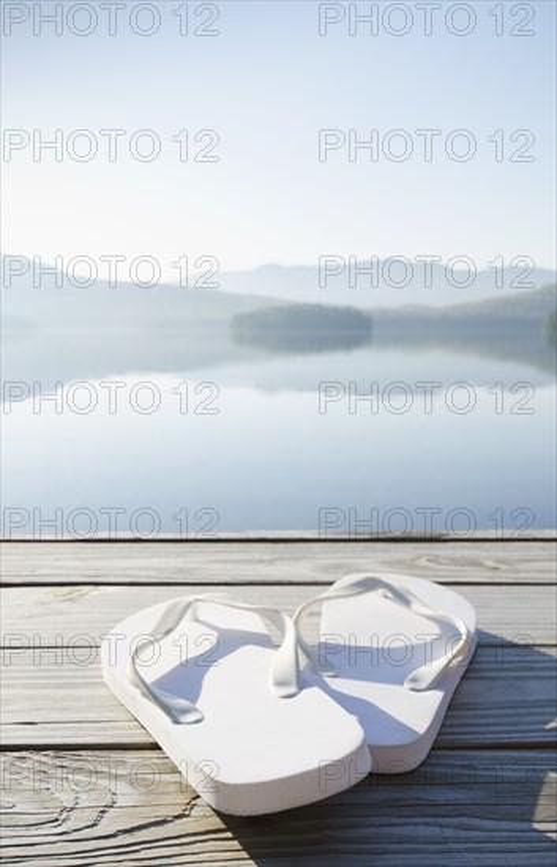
Give me the direct distance from the surface at (38, 598) to the white y-strap at pixel (407, 602). (in inches) 10.3
What's the camera's distance to the white y-strap at pixel (407, 602) (inches)? 30.7
which one closer to camera, the pair of white flip flops at pixel (292, 688) or the surface at (497, 629)? pair of white flip flops at pixel (292, 688)
camera to the surface at (95, 722) distance pls
(in inches) 27.0
